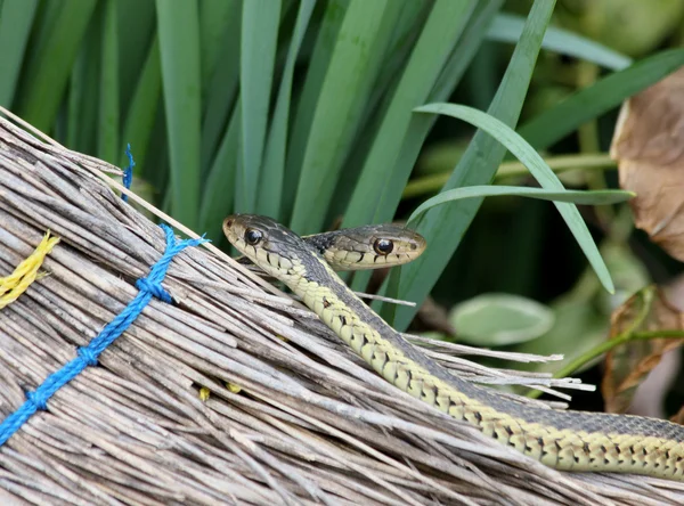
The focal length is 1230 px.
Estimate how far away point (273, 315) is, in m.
0.349
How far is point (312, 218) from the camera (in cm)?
41.3
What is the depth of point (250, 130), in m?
0.388
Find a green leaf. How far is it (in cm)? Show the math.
Position in the image: (522, 193)
Opposite edges: (410, 215), (634, 195)
Apparent size = √((634 - 410)² + (215 - 195)²) = 225 px
Real size ≈ 5.8 cm
Depth = focal length × real size / apparent size = 1230 × 5.8 / 225 = 31.7 cm
